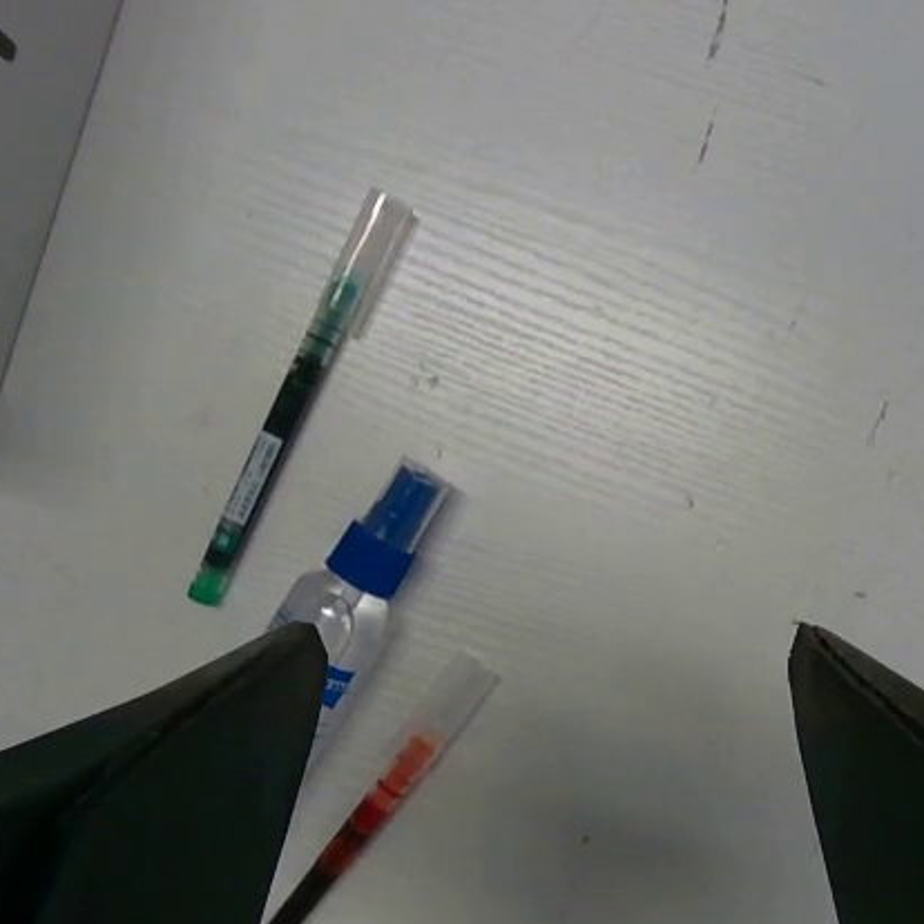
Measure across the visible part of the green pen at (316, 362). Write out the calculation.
Physical size ≈ 14.3 cm
Edges: (200, 601), (396, 200)
Apparent size = √((396 − 200)² + (601 − 200)²) = 446 px
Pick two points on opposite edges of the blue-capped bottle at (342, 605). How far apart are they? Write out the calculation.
Physical size ≈ 3.0 cm
Edges: (298, 583), (387, 629)
Apparent size = √((387 − 298)² + (629 − 583)²) = 100 px
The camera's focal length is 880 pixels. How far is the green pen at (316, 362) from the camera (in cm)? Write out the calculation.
Depth = focal length × physical size ÷ apparent size = 880 × 14.3 ÷ 446 = 28.2 cm
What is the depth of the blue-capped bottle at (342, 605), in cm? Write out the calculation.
Depth = focal length × physical size ÷ apparent size = 880 × 3.0 ÷ 100 = 26.4 cm
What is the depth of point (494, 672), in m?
0.284
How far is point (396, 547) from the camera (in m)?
0.262
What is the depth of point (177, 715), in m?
0.101
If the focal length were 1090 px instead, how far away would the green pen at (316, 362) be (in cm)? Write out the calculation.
Depth = focal length × physical size ÷ apparent size = 1090 × 14.3 ÷ 446 = 34.9 cm
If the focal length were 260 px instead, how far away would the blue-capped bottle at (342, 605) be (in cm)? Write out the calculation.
Depth = focal length × physical size ÷ apparent size = 260 × 3.0 ÷ 100 = 7.8 cm
